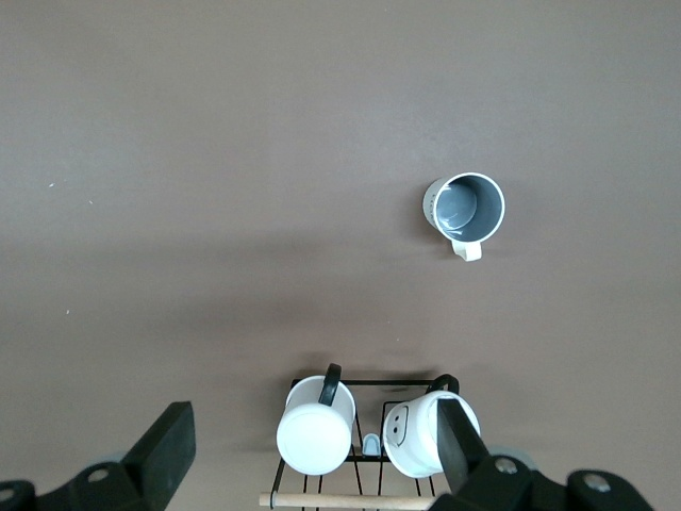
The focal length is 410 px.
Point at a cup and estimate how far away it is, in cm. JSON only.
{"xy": [315, 425], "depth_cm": 46.6}
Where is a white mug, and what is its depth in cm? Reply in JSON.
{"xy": [410, 426], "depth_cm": 49.2}
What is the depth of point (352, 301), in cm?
59.2
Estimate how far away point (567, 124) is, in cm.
54.2
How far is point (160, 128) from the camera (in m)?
0.56
